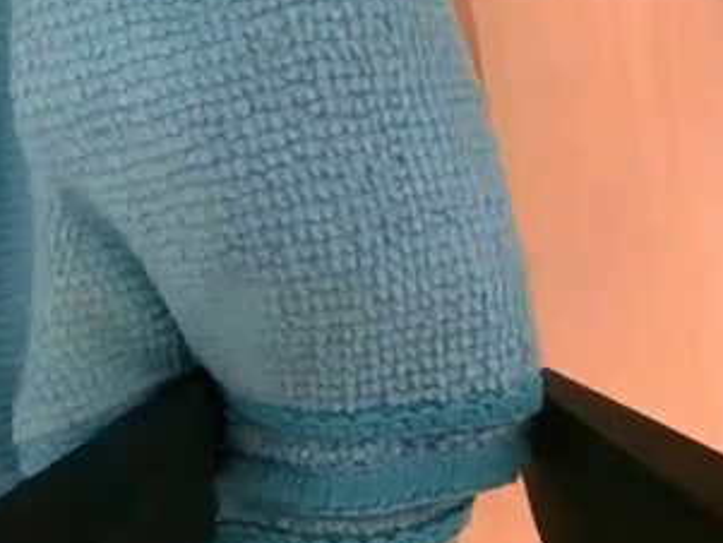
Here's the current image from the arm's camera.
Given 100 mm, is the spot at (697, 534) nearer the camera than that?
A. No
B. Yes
B. Yes
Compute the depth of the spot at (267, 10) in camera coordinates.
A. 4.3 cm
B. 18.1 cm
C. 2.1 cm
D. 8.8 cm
D. 8.8 cm
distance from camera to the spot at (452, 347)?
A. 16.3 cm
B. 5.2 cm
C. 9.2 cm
C. 9.2 cm
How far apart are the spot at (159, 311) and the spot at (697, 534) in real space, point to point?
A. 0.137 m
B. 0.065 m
B. 0.065 m
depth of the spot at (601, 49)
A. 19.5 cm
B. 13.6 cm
B. 13.6 cm
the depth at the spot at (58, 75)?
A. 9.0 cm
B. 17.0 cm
A. 9.0 cm
